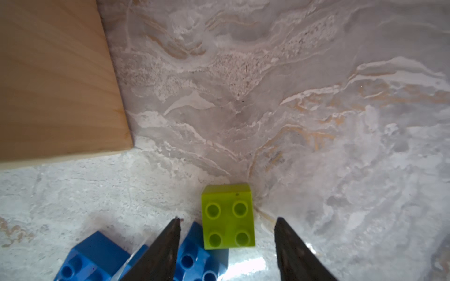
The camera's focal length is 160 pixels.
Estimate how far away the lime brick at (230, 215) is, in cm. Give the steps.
Physical size ≈ 3.2 cm
Opposite edges: (202, 218), (253, 214)
Apparent size = √((253 − 202)² + (218 − 214)²) = 51 px
Depth = focal length × physical size / apparent size = 160 × 3.2 / 51 = 10.0 cm
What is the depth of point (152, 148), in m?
0.118
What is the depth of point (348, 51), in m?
0.113
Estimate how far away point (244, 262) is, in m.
0.115
